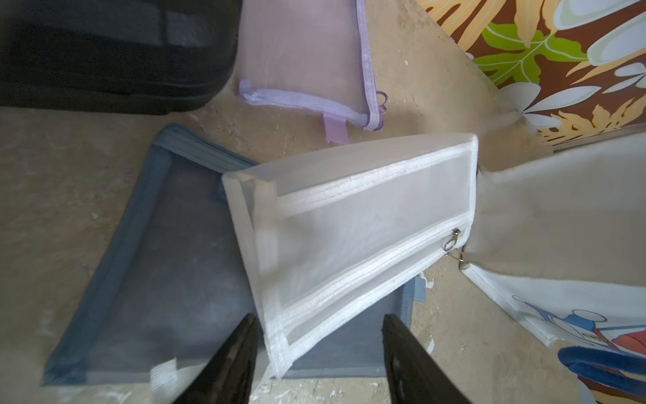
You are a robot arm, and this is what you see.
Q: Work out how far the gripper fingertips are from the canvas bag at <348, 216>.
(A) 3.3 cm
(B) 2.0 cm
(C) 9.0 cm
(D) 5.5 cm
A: D
